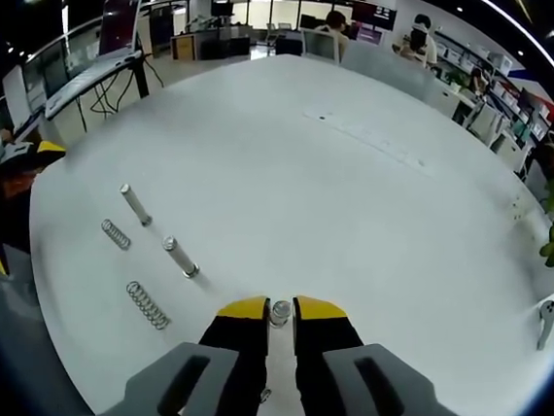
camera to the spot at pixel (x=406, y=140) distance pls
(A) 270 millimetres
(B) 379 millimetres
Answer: (B)
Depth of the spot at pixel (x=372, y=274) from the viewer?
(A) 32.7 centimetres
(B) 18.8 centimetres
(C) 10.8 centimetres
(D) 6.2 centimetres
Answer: (B)
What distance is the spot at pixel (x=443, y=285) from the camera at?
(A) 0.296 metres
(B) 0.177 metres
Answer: (B)
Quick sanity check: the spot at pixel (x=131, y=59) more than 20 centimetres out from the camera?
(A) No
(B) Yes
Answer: (B)
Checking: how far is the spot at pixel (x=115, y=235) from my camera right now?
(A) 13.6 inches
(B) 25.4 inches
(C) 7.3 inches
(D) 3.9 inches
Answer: (C)
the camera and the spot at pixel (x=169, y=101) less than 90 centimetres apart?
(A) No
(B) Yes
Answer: (B)
